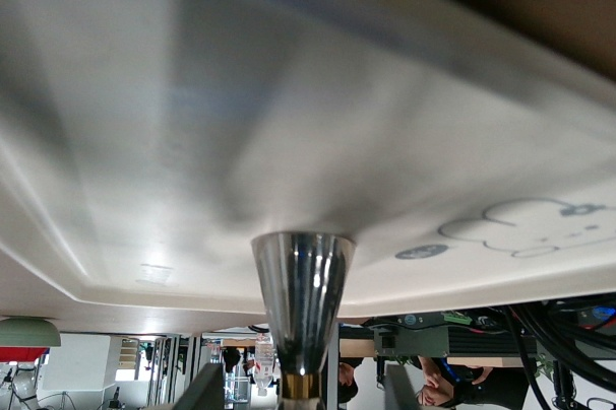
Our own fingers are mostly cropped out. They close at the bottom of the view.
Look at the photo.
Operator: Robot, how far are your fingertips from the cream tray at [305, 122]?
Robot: approx 12.6 cm
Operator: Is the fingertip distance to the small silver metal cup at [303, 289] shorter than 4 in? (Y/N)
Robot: Y
